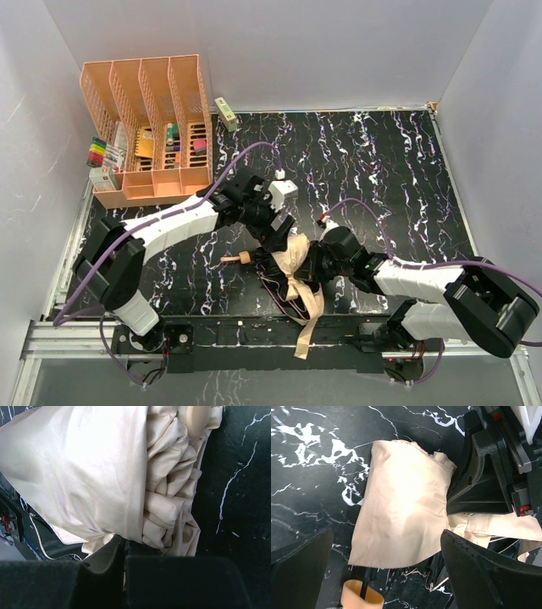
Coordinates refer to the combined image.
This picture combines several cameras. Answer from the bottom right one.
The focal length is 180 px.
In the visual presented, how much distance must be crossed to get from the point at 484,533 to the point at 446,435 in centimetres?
13.0

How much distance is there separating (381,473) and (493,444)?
0.089 metres

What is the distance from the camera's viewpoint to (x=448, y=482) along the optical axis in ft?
0.617

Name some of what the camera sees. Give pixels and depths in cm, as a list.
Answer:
- handle (362, 598): 18.9 cm
- fabric (402, 507): 16.2 cm

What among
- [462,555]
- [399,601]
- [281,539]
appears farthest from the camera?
[399,601]

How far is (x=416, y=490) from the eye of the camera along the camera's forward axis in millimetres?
168

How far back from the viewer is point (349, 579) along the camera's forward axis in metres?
0.217

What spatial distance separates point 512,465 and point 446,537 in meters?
0.073

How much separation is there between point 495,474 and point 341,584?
20.2 cm

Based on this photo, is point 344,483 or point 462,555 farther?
point 344,483

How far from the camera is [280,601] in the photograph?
73mm

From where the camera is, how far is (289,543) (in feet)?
0.611

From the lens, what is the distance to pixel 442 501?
18.5cm

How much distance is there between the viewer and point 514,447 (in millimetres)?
127

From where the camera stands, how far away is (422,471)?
0.171 metres

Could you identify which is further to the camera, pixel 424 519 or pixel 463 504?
pixel 463 504

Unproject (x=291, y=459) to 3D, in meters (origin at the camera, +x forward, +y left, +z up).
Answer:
(0.176, 0.118, 0.049)

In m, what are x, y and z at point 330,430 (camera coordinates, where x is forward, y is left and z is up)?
(0.186, 0.080, 0.082)
